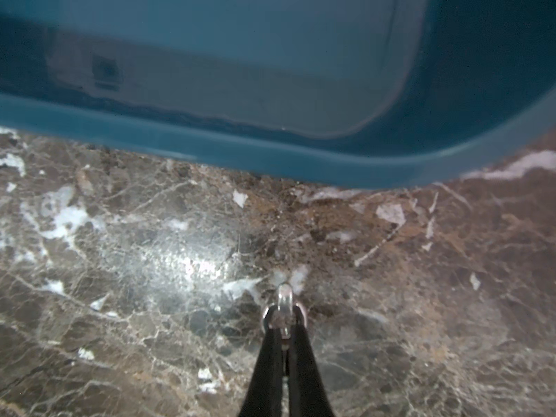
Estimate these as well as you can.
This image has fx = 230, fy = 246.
The brown marble tabletop near (129, 253) and the wing nut near (285, 294) are 8.1cm apart.
The real-world distance between the spot at pixel (281, 369) and the spot at pixel (157, 312) is approximately 8.0cm.
The camera sees the spot at pixel (8, 271) at a depth of 12.0cm.
The 3D distance between the spot at pixel (8, 271) and the spot at pixel (336, 86) comes to 18.3cm.
The brown marble tabletop near (129, 253) has a depth from the camera of 11.7cm.
In camera coordinates, the spot at pixel (336, 86) has a depth of 10.0cm.
The distance from the spot at pixel (316, 337) to the spot at pixel (219, 311) is 5.2cm.
